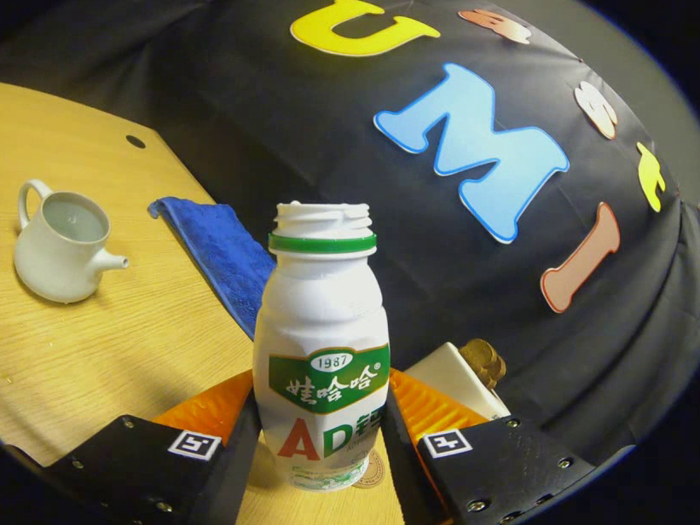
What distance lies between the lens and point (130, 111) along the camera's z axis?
39.0cm

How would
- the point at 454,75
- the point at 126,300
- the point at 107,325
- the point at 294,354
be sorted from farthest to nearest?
1. the point at 454,75
2. the point at 126,300
3. the point at 107,325
4. the point at 294,354

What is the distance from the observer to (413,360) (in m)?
0.505

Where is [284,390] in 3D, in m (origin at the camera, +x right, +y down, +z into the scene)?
(-0.022, 0.052, 0.086)

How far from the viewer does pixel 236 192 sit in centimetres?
48.2

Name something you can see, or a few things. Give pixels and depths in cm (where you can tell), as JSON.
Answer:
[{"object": "open white teapot", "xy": [61, 251]}, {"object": "blue cloth", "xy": [219, 251], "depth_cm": 37.9}, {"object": "capless white water bottle", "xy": [322, 349]}]

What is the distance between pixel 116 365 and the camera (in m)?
0.147

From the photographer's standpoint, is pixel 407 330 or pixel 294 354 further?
pixel 407 330

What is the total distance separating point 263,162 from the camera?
463mm

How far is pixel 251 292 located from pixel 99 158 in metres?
0.387

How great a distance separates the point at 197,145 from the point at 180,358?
0.503 metres

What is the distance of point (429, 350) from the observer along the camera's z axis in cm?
50.0

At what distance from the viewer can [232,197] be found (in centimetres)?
48.5

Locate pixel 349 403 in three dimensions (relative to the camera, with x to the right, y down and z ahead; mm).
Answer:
(1, 59, 89)

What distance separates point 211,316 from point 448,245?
39.2 centimetres

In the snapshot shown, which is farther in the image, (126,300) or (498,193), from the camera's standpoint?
(498,193)

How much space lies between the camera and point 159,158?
430mm

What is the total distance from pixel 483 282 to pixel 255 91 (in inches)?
24.72
